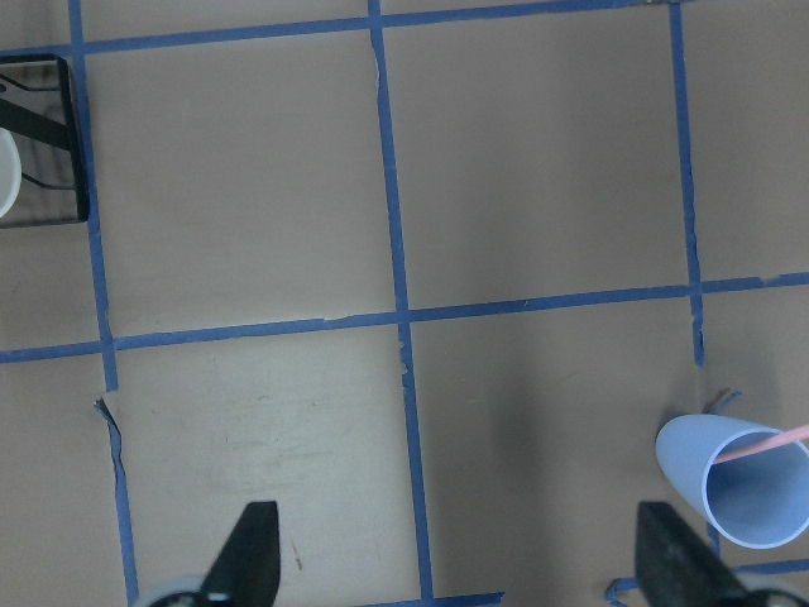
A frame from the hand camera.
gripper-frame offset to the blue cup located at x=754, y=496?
right 0.243 m, down 0.112 m and forward 0.259 m
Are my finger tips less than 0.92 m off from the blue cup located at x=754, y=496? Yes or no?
yes
